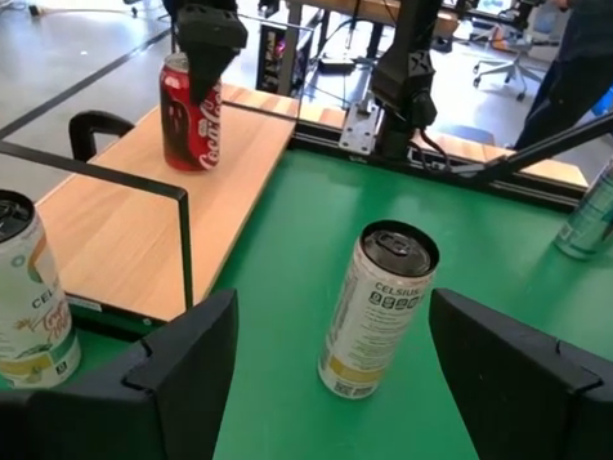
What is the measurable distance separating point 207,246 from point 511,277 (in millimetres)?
385

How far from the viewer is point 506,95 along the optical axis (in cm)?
366.5

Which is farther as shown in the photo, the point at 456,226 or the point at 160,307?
the point at 456,226

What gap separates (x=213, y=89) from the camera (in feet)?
1.439

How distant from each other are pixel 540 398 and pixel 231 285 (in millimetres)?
400

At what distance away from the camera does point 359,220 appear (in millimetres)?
574

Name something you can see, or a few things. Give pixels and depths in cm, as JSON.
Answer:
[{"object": "shelf panel", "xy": [144, 205], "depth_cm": 44.5}]

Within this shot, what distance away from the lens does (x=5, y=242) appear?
231 millimetres

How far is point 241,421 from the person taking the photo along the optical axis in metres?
0.337

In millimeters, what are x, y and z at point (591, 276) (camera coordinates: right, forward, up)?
(386, 569, -63)

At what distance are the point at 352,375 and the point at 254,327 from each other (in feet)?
0.381

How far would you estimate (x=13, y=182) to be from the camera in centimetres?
180.5

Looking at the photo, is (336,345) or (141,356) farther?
(336,345)

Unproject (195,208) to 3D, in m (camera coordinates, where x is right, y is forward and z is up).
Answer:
(-0.123, 0.456, 0.024)

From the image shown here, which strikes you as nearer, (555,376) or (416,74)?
(555,376)

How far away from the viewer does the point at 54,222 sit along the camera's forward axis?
40.3 cm

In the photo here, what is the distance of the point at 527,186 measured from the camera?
2.314 ft

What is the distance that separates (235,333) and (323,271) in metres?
0.390
